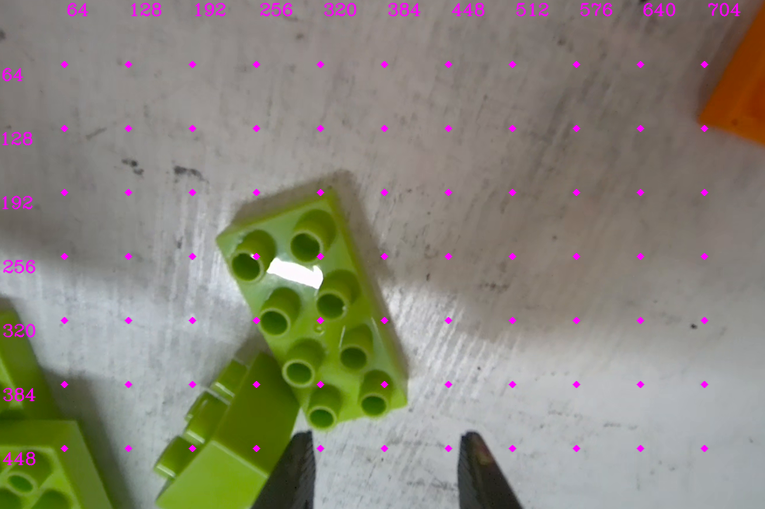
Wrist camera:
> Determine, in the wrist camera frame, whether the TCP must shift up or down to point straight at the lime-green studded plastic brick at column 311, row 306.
Up.
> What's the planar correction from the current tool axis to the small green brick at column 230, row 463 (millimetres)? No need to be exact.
40 mm left; 3 mm down.
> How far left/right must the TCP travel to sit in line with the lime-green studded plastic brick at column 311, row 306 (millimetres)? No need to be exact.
21 mm left.
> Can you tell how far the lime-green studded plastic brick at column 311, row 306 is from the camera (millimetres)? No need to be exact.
106 mm.
